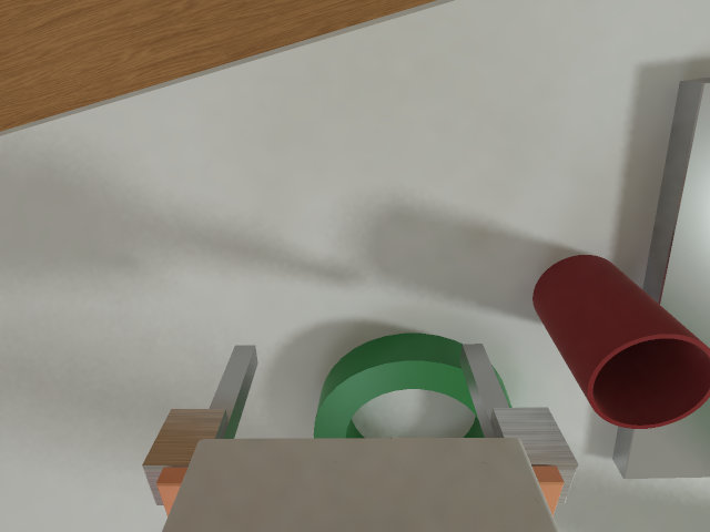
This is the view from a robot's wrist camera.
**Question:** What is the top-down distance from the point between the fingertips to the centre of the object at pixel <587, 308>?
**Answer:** 108 millimeters

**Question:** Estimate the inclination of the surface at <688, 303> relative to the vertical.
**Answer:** 90°

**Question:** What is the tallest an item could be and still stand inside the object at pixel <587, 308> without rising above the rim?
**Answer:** 64 millimeters

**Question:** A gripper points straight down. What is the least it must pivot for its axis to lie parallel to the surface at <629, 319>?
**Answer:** 0°

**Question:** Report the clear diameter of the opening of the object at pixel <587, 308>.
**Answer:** 40 millimeters

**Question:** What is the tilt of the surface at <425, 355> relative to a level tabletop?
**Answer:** 89°

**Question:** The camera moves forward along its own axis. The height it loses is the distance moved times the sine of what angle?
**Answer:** 64°

